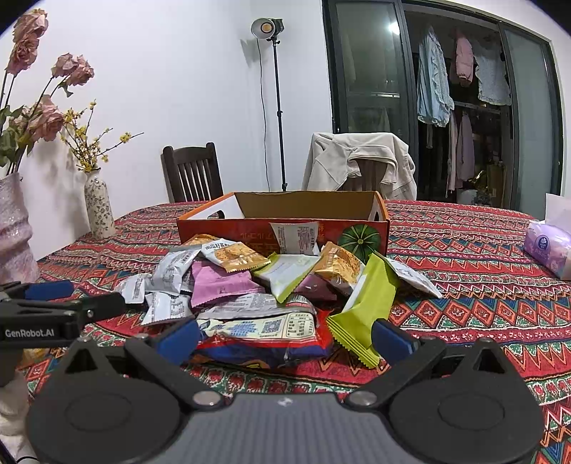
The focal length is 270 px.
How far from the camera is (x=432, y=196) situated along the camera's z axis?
3053 mm

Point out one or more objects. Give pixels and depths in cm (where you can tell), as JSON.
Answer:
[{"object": "box", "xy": [249, 230], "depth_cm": 37.9}, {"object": "large red-and-white packet", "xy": [264, 336], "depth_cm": 19.2}, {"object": "larger pink vase", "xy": [14, 228]}, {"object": "lime-green packet", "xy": [363, 314], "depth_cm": 21.1}]

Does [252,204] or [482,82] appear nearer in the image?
[252,204]

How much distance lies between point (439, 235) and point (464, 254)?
9.7cm

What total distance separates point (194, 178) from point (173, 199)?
16.8cm

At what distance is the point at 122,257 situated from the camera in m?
0.466

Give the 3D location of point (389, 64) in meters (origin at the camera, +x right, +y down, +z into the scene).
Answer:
(0.833, -1.577, 1.618)

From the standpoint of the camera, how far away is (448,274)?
0.325 m

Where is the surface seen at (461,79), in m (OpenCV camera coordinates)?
(1.754, -1.789, 1.762)

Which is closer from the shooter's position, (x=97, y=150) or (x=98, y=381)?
(x=98, y=381)

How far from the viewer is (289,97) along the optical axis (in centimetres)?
174.0

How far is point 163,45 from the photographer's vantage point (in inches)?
31.66

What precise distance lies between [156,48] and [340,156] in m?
1.033

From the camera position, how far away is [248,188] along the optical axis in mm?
1754

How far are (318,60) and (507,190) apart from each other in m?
3.007

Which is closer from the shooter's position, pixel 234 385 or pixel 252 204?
pixel 234 385

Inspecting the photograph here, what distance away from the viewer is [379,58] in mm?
1609

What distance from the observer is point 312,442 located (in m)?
0.042
